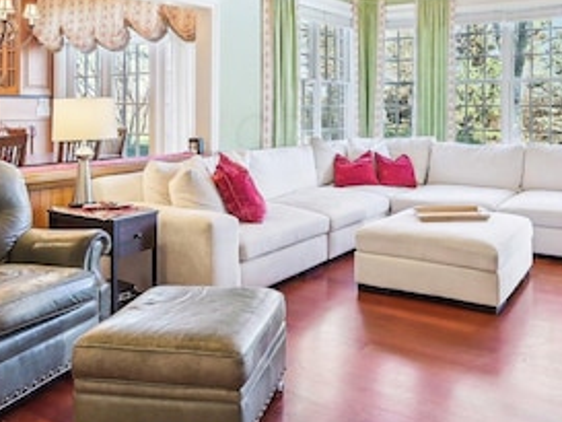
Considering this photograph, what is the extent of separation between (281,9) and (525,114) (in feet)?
8.77

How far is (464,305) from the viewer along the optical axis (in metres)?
3.44

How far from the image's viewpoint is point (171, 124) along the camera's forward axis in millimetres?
5922

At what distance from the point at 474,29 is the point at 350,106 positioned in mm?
1603

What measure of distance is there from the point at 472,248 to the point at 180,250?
1.65 meters

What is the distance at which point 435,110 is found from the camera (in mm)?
6081

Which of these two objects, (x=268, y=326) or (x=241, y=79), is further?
(x=241, y=79)

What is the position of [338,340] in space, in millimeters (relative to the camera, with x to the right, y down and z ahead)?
(306, 633, 3076)

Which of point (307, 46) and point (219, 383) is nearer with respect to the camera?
point (219, 383)

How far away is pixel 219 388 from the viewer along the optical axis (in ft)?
6.66

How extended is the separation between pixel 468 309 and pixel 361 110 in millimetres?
3680

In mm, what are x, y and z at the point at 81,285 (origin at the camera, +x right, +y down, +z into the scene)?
(-823, 292, 2732)

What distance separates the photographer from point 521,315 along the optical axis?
10.7ft

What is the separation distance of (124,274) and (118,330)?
1.80 metres

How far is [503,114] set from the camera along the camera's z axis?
5.83 metres

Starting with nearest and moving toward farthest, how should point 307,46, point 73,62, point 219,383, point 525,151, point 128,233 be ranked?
1. point 219,383
2. point 128,233
3. point 525,151
4. point 307,46
5. point 73,62

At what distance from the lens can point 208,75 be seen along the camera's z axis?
4867 millimetres

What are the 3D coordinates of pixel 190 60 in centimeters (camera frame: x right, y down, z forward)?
(-82, -141, 553)

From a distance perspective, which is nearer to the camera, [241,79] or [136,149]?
[241,79]

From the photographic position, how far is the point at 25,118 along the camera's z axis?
7216 mm

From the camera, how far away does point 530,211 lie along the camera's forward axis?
171 inches

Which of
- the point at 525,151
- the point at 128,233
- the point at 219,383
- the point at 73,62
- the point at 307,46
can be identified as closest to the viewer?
the point at 219,383

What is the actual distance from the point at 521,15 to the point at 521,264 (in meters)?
3.09
